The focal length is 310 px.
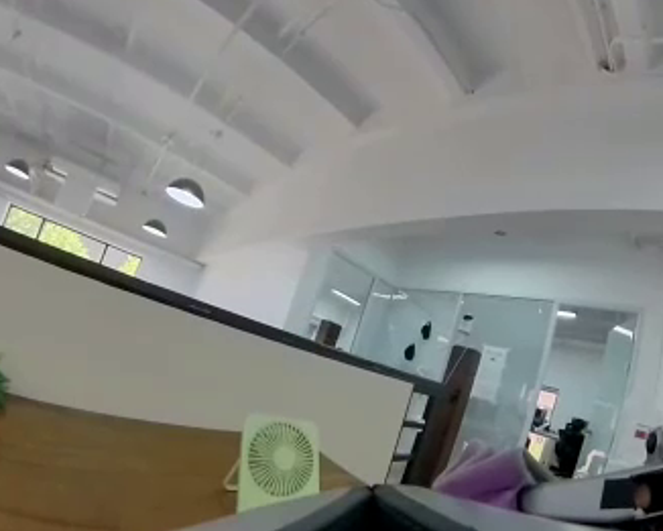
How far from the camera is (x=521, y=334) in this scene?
10.299 feet

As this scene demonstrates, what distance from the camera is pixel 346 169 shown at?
3.69 m

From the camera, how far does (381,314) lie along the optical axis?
15.349ft

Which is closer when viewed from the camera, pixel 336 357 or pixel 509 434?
pixel 336 357

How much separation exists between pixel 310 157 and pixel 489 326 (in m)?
3.48

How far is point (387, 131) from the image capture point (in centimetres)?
345.3

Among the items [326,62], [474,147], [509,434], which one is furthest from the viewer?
[326,62]

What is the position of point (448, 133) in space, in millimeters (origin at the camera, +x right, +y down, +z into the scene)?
(1025, -1248, 2674)

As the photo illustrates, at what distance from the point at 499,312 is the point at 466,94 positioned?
251.0 cm

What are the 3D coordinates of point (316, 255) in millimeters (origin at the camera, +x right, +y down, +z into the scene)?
(-200, -136, 4072)

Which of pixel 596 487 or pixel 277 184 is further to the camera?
pixel 277 184

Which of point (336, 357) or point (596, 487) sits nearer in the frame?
point (596, 487)

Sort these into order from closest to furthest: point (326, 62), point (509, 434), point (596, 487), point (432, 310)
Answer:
point (596, 487) → point (509, 434) → point (326, 62) → point (432, 310)

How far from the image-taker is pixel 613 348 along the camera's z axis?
2.55 metres

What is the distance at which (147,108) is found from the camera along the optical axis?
4134 millimetres

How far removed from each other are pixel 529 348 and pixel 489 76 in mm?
2922

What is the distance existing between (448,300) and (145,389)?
4048mm

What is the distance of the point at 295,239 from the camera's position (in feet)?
12.82

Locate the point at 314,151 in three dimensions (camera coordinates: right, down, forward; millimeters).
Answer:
(-272, -1708, 4650)

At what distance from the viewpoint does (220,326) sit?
696mm

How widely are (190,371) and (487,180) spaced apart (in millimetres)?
2236

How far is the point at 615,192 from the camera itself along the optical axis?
1354mm

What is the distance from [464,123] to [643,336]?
2.79 meters
